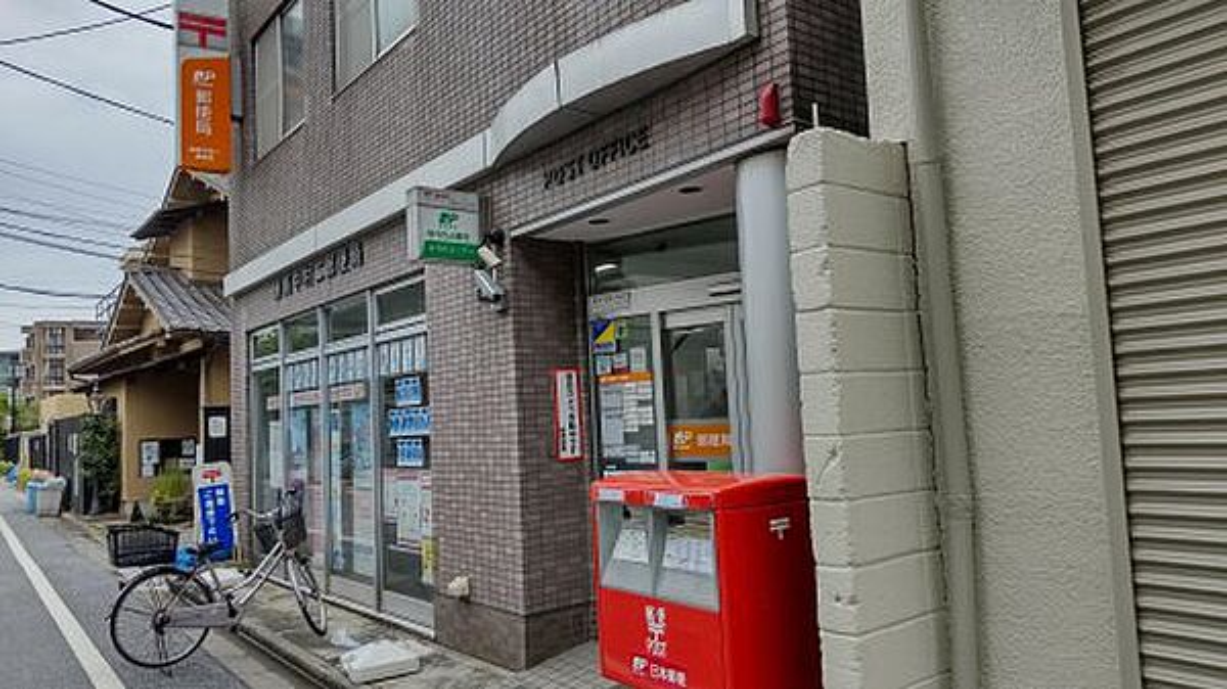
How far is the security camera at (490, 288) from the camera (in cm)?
664.5
